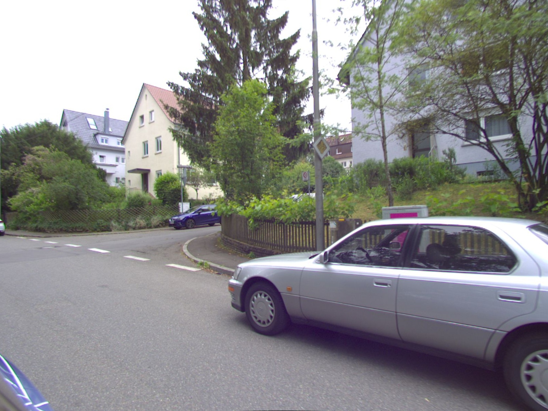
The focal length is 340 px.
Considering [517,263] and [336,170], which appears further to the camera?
[336,170]

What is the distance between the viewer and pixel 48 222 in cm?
2298

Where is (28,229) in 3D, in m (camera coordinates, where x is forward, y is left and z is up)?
(25.01, 17.55, -1.65)

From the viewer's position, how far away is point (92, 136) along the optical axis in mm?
47517

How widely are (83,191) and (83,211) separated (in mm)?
1549

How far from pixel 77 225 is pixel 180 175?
25.5 feet

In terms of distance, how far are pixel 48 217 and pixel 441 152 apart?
24.0 meters

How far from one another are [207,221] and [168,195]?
491cm

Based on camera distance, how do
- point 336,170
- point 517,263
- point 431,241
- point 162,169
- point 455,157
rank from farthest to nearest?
1. point 336,170
2. point 162,169
3. point 455,157
4. point 517,263
5. point 431,241

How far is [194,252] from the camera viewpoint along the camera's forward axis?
11.3 meters

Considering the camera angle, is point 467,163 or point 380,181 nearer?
point 380,181

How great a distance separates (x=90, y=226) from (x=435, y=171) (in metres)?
20.3

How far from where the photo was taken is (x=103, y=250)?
12811 mm

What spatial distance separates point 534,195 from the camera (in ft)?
27.0

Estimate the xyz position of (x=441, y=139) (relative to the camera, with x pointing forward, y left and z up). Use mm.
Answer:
(15783, -7884, 2998)

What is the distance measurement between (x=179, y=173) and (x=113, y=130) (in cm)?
2785

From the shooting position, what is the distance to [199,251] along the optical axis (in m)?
11.5

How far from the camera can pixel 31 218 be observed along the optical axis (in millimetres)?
25127

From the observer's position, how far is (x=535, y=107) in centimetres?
889

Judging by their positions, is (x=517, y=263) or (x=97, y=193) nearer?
(x=517, y=263)

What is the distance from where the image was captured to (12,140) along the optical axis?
3083cm

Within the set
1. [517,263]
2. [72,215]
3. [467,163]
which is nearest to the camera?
[517,263]

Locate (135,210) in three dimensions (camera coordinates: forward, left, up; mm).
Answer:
(22826, 9115, -298)
